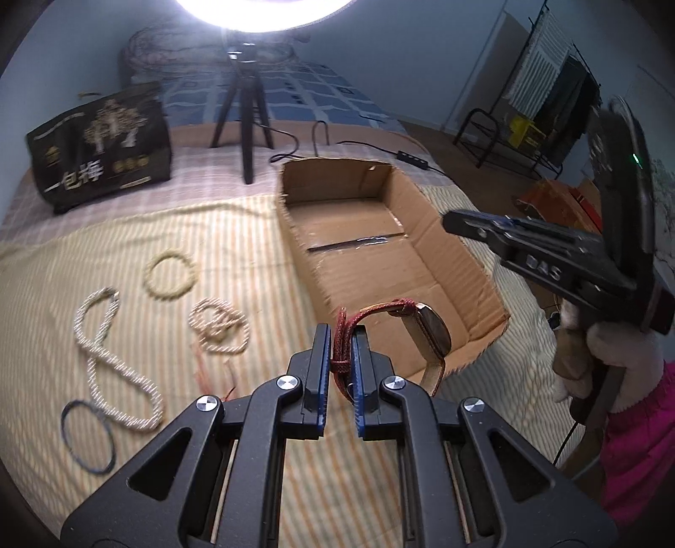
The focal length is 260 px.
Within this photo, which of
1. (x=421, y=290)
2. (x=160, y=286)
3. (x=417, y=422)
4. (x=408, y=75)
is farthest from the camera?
(x=408, y=75)

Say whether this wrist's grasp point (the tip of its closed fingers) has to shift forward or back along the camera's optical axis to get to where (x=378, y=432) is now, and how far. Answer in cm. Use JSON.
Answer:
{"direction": "back", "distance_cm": 6.5}

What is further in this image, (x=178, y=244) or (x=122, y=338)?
(x=178, y=244)

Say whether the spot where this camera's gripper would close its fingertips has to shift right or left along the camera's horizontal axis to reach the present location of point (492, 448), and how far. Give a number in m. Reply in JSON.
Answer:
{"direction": "right", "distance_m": 0.040}

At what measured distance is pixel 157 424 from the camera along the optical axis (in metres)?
0.14

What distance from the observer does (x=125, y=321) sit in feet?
0.60

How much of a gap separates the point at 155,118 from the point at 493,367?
51.9cm

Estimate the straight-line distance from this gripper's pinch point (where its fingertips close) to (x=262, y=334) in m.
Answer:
0.11

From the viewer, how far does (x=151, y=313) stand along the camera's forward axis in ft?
0.65

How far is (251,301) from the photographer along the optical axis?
0.771ft

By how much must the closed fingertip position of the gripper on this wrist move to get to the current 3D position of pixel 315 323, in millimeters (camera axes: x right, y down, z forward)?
(-20, 18, 106)

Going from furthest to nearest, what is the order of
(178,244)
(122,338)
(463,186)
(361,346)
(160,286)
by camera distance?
(463,186) → (178,244) → (160,286) → (122,338) → (361,346)

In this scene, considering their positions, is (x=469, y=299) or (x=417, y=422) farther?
(x=469, y=299)

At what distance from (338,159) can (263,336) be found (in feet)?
0.73

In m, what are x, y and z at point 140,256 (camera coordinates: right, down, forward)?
(-0.215, -0.011, 0.225)

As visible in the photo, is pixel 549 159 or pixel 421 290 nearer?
pixel 421 290

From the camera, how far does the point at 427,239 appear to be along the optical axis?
31.2 cm

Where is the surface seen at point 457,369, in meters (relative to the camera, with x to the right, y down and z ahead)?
(0.089, 0.078, 0.170)

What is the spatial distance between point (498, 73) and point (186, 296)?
2530 millimetres

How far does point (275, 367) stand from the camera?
0.670ft

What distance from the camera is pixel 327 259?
0.28 m

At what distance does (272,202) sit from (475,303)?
0.27 meters

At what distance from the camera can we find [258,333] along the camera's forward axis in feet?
0.72

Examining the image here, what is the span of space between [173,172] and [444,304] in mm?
415

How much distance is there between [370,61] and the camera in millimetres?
1290

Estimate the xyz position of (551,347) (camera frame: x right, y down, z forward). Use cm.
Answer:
(34.3, 13.0, 30.0)

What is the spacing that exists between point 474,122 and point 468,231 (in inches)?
76.76
